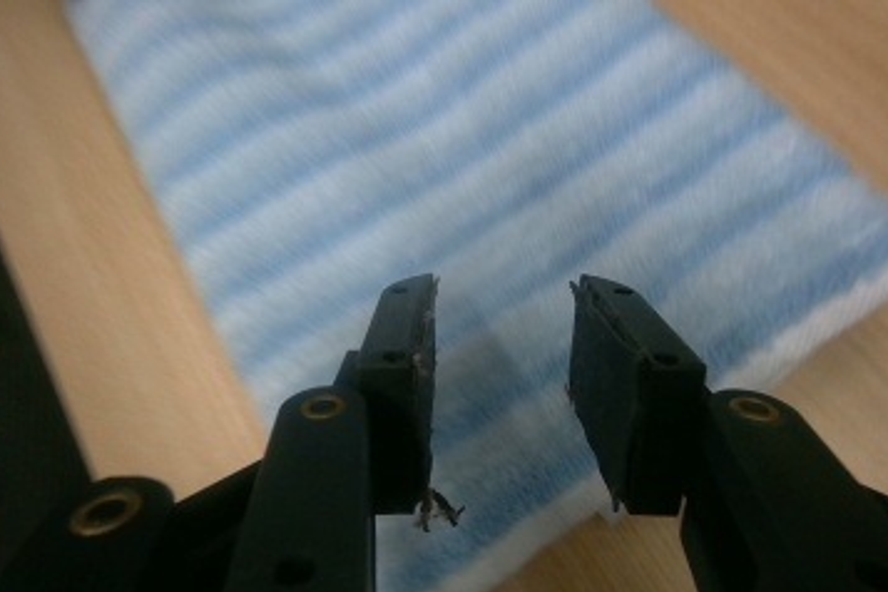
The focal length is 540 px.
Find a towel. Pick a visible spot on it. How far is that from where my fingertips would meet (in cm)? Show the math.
Where the fingertips would meet: pixel (494, 329), depth: about 11.2 cm
Towel: pixel (498, 162), depth: about 16.4 cm
Forward = object depth - fingertip depth = 16.4 - 11.2 = 5.2 cm
Right of the fingertips: about 0.5 cm
Down from the fingertips: about -4.7 cm
Straight-line distance = sqrt(forward^2 + right^2 + down^2) = sqrt(5.2^2 + 0.5^2 + (-4.7)^2) = 7.0 cm
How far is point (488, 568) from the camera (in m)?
0.105
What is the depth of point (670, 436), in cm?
7.2
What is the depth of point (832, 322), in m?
0.136
